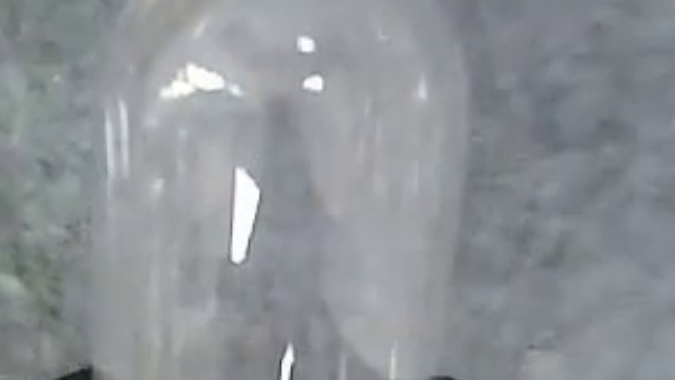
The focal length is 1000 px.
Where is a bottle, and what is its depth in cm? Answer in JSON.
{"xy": [287, 95], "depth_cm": 14.8}
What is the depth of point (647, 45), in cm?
17.3
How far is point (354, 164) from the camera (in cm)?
15.2
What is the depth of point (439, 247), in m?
0.17
